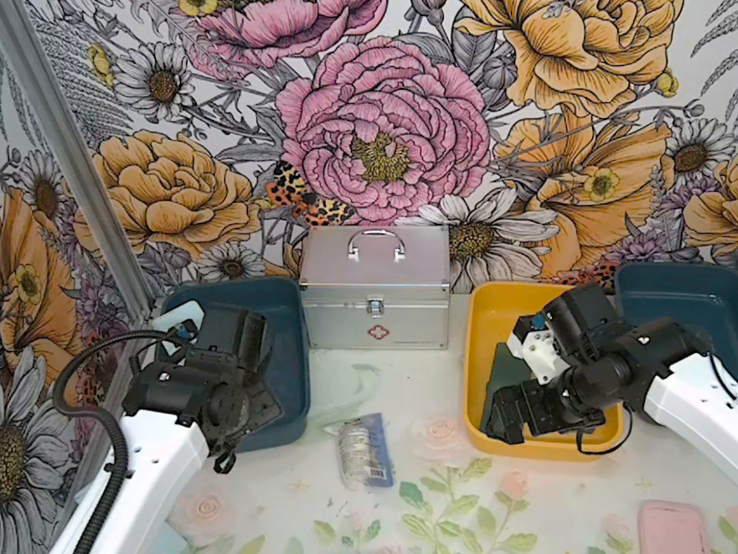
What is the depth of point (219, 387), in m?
0.551
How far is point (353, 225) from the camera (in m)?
1.145
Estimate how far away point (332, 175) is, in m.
1.072
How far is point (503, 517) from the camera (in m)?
0.955
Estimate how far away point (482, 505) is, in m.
0.967
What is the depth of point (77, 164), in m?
1.014
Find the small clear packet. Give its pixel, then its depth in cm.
(364, 458), 98.4 cm
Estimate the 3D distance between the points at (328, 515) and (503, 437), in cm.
34.8
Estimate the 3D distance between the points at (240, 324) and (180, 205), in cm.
60.3
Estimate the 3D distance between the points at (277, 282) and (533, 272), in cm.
49.9
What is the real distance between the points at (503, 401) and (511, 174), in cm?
49.2
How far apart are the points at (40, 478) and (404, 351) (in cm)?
60.6
